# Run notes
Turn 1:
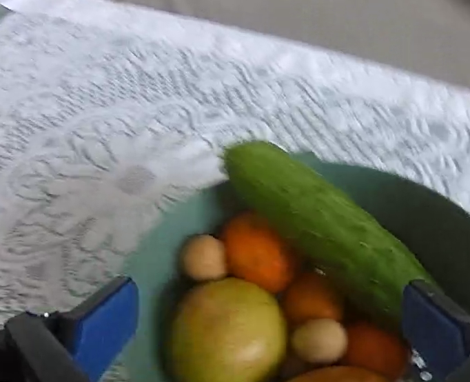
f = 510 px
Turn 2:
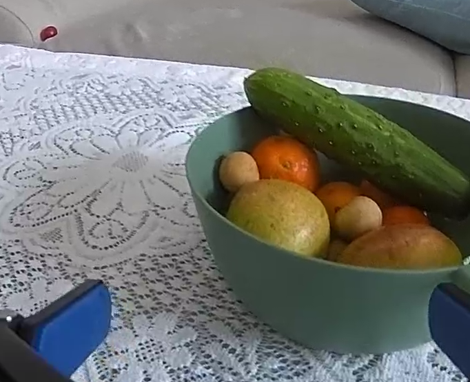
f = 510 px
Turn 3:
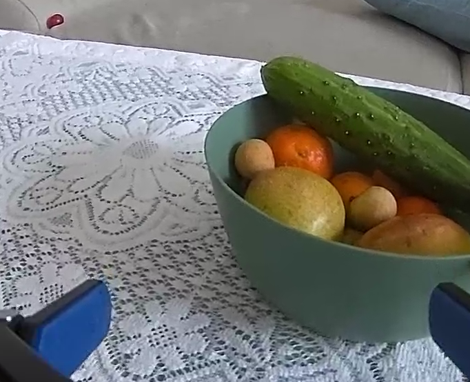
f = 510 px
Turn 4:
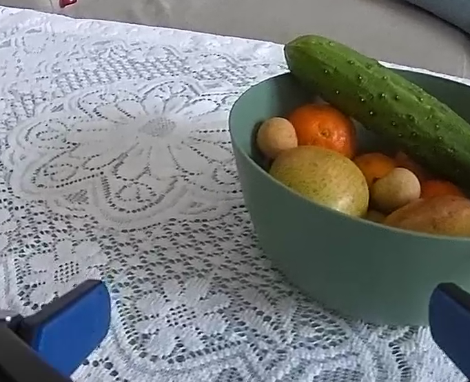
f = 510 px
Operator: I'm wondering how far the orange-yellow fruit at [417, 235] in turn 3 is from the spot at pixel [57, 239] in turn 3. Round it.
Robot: Around 23 centimetres, point to point.
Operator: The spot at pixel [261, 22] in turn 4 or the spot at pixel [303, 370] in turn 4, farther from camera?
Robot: Farther: the spot at pixel [261, 22] in turn 4
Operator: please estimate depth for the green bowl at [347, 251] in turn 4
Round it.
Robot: It's 21 centimetres away.
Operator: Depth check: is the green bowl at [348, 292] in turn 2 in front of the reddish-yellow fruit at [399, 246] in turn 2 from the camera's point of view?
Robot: yes
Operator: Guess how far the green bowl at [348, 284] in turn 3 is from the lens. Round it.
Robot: I'd say 21 centimetres.
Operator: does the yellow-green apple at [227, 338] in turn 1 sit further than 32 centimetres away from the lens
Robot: no
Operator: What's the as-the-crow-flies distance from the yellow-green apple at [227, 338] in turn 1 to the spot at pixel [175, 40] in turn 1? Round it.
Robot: Approximately 45 centimetres.
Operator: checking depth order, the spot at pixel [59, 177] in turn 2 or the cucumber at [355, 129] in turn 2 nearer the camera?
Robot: Should be the cucumber at [355, 129] in turn 2.
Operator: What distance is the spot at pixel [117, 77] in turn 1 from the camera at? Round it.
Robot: It's about 55 centimetres away.
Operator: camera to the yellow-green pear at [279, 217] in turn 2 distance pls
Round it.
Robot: It's about 27 centimetres away.
